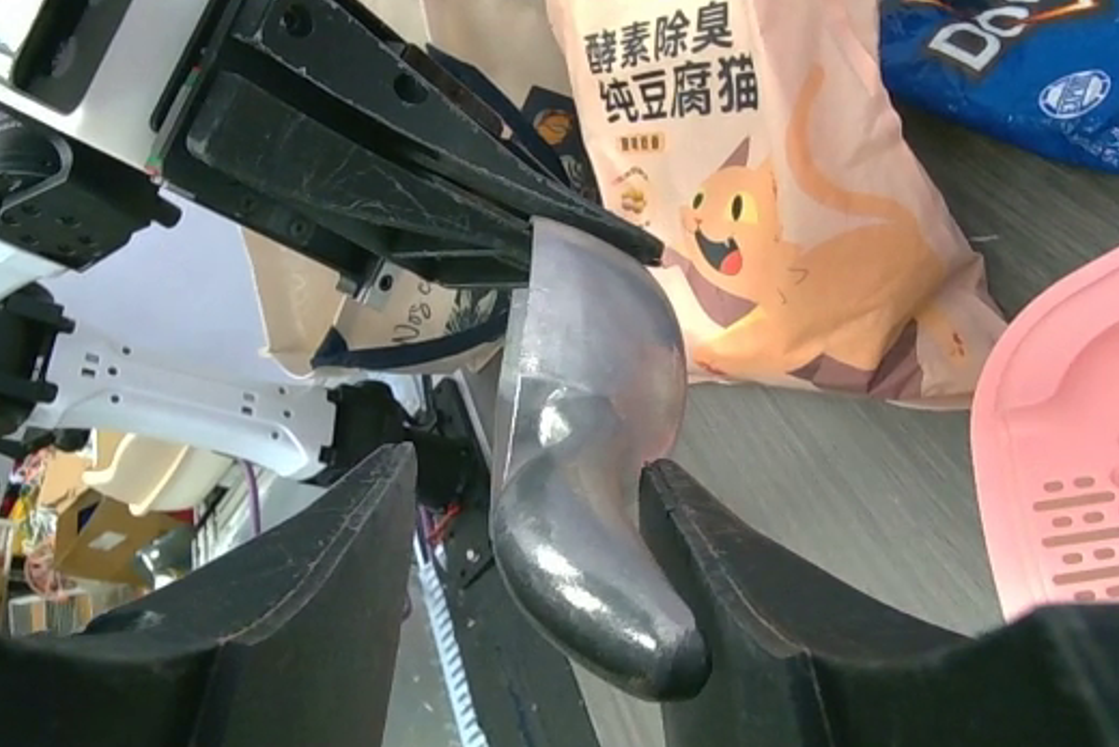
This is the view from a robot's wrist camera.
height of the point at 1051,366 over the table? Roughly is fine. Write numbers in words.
One hundred two millimetres.
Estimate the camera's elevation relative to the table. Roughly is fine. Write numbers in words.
Four hundred twenty-seven millimetres.
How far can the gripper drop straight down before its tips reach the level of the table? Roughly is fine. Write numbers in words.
Three hundred thirty-four millimetres.
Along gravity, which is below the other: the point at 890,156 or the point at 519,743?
The point at 519,743.
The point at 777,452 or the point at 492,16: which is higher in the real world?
The point at 492,16.
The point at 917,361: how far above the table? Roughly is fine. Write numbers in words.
Forty-five millimetres.
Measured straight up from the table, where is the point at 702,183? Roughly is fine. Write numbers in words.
One hundred twenty-five millimetres.
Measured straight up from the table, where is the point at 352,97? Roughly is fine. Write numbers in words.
Three hundred fifty-three millimetres.
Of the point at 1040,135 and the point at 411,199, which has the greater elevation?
The point at 411,199.
